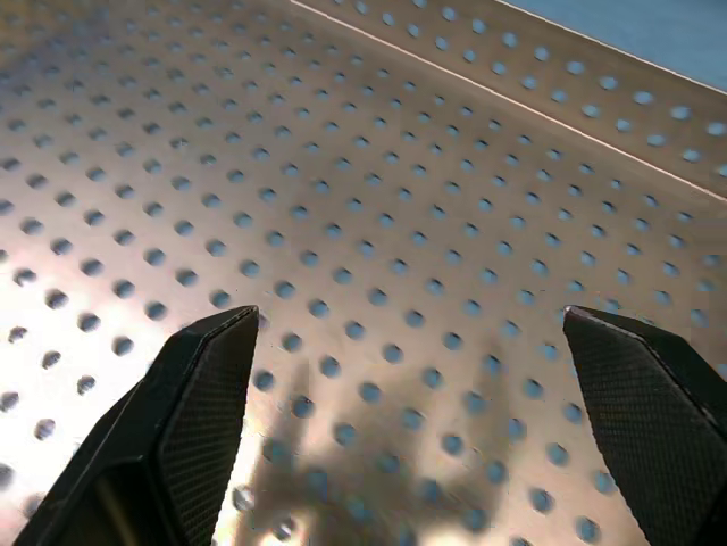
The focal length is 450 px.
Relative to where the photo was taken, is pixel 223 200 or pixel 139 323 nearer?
pixel 139 323

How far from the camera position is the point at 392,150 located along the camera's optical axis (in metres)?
0.192

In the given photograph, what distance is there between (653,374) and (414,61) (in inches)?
7.60

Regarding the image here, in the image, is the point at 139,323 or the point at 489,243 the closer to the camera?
the point at 139,323

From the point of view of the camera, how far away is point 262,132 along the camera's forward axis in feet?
0.625

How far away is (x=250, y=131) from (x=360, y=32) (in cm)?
8.6

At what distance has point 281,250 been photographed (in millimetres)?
165

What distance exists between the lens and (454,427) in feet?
0.463

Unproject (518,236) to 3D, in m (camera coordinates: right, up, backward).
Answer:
(0.062, 0.015, -0.177)

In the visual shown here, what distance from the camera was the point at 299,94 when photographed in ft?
0.666

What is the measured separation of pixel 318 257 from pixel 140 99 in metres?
0.110

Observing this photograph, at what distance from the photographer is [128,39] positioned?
0.691 feet

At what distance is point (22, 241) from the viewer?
0.158 meters

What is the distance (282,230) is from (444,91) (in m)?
0.108

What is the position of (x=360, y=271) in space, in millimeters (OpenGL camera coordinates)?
(0, 1, -164)

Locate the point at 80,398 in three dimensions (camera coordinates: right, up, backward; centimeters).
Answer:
(-8.5, -3.8, -13.5)

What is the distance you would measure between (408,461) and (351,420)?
0.068 feet

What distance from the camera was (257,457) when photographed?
13.2cm

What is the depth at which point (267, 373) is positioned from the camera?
14.4 cm

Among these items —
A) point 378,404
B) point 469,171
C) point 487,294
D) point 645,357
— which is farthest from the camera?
point 469,171

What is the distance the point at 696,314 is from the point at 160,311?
19.4cm

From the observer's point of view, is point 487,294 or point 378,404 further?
point 487,294

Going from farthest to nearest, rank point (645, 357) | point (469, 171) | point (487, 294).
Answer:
point (469, 171)
point (487, 294)
point (645, 357)
